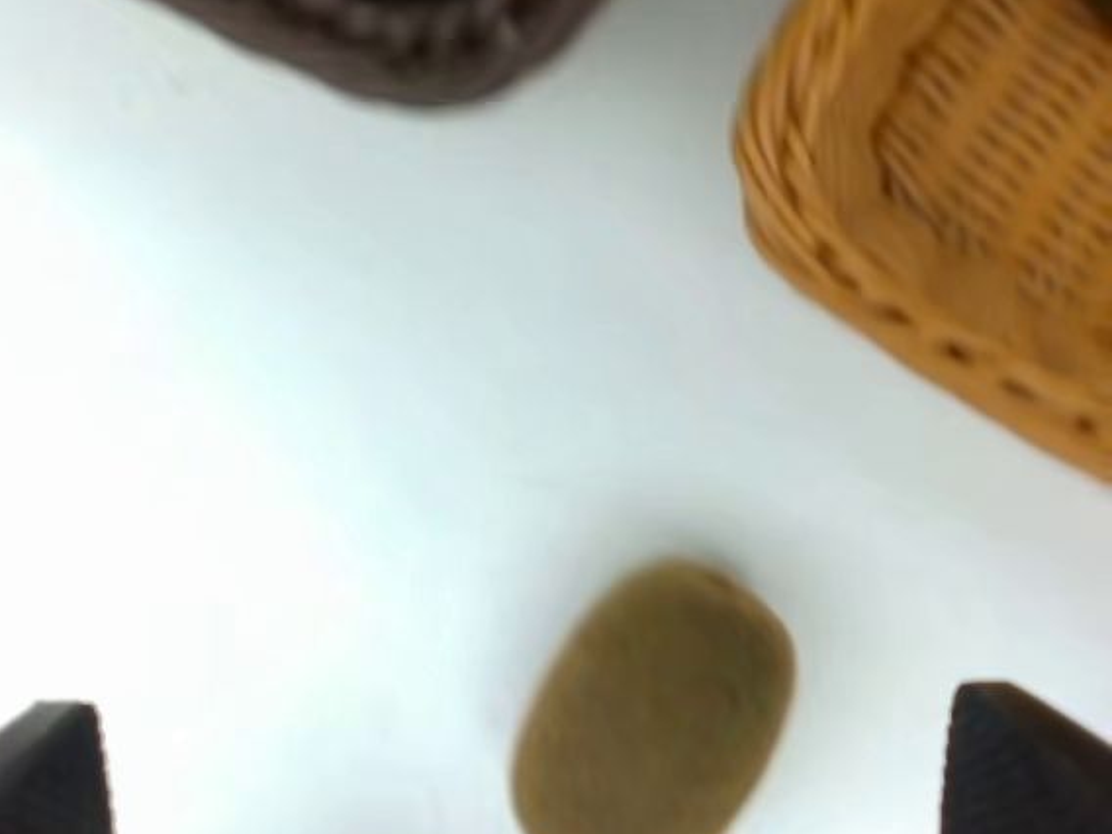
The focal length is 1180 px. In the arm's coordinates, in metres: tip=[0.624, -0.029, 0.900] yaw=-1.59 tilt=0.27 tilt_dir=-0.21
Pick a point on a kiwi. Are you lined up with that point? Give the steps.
Kiwi: pixel (652, 721)
Going straight down, the gripper lands at: (459, 481)
Gap right in the image: about 0.044 m
Gap up in the image: about -0.051 m
Image right, in the arm's axes = (cos(yaw), sin(yaw)) = (cos(-1.59), sin(-1.59)) = (-0.019, -1.000)
Image up, in the arm's axes = (-sin(yaw), cos(yaw)) = (1.000, -0.019)
Move = gap right * image right + gap up * image up = 0.044 * (-0.019, -1.000) + (-0.051) * (1.000, -0.019) = (-0.052, -0.043) m
Goal = tip + move = (0.624, -0.029) + (-0.052, -0.043) = (0.572, -0.072) m
Distance to move = sqrt((-0.052)^2 + (-0.043)^2) = 0.067 m
Lined up (within 0.02 m)? 0.067 >= 0.02, so no
